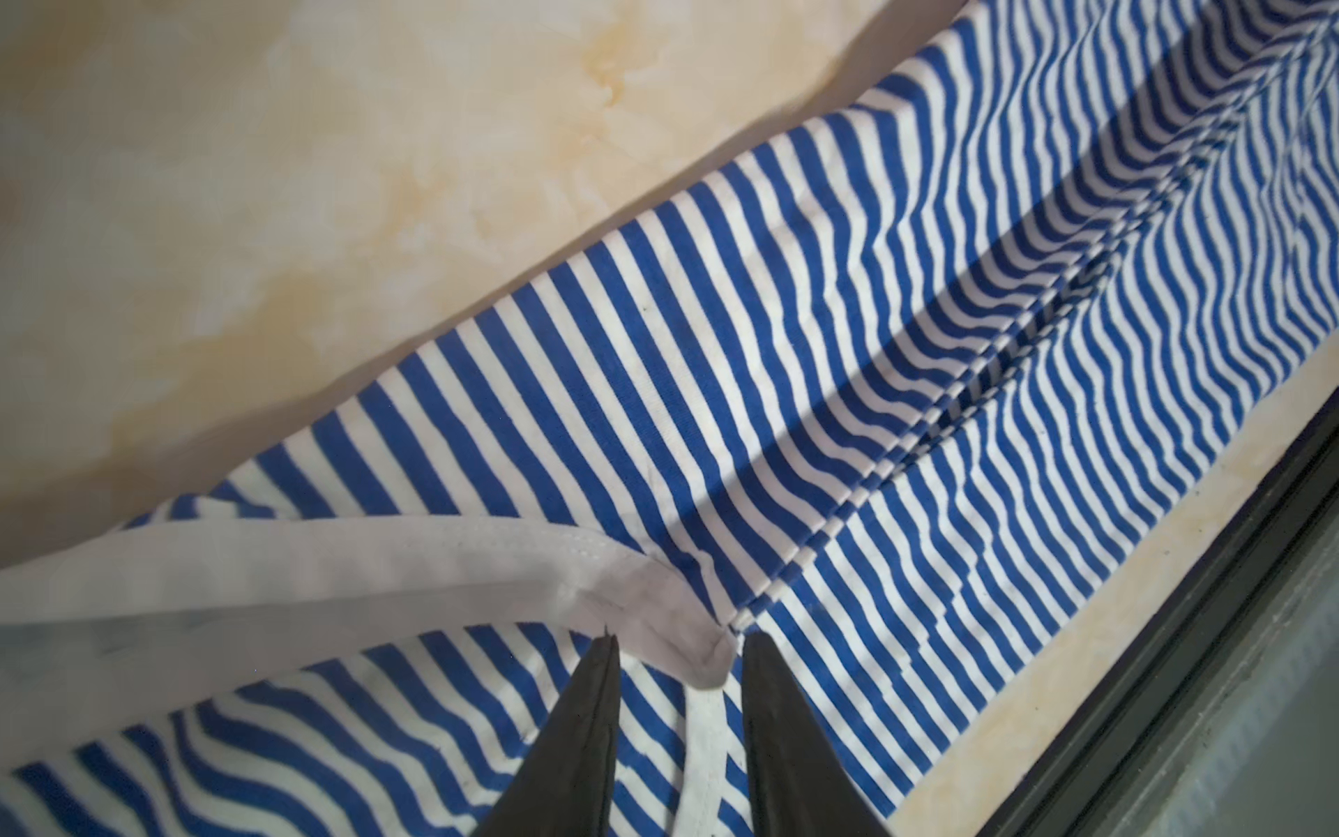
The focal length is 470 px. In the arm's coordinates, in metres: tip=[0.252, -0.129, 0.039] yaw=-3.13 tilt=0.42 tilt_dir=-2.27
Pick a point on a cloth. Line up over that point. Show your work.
Cloth: at (881, 385)
Spot straight below the gripper: (644, 602)
Error right in the image ≈ 0.073 m
Error up in the image ≈ 0.048 m
Image right, in the arm's axes = (cos(yaw), sin(yaw)) = (cos(-3.13), sin(-3.13)) = (-1.000, -0.012)
Image up, in the arm's axes = (-sin(yaw), cos(yaw)) = (0.012, -1.000)
Move = error right × image right + error up × image up = 0.073 × (-1.000, -0.012) + 0.048 × (0.012, -1.000) = (-0.072, -0.049) m
Target = tip + move = (0.252, -0.129) + (-0.072, -0.049) = (0.180, -0.178) m
Distance to move = √((-0.072)² + (-0.049)²) = 0.087 m
Lined up before moving (within 0.02 m)? 0.087 ≥ 0.02, so no
